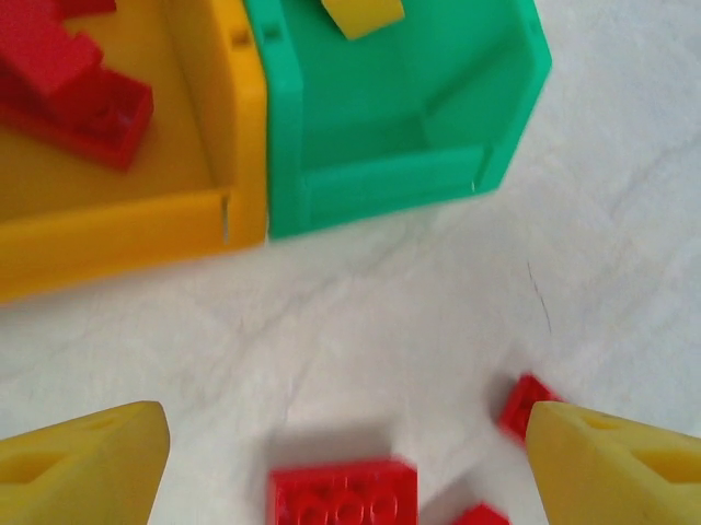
camera distance difference the spot at (436,313) vs the spot at (562,486) = 15.1 centimetres
the spot at (412,119) depth estimate = 23.8 centimetres
farther one between the spot at (422,252) and the spot at (588,70) = the spot at (588,70)
the spot at (588,70) → the spot at (110,288) length = 32.9 centimetres
the spot at (439,316) depth value = 23.1 centimetres
